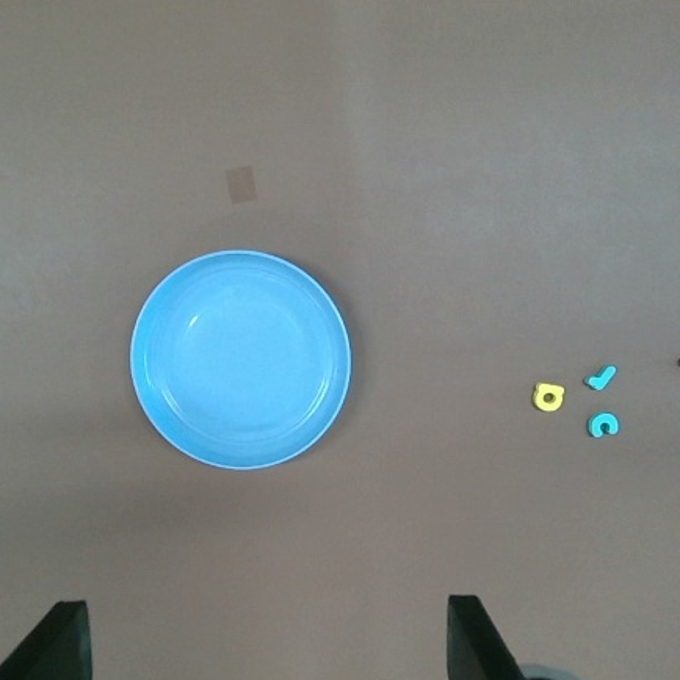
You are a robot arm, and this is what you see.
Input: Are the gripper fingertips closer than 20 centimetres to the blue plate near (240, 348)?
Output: No.
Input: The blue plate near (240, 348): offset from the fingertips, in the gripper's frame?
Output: Left: 5.5 centimetres, up: 5.9 centimetres, forward: 40.2 centimetres.
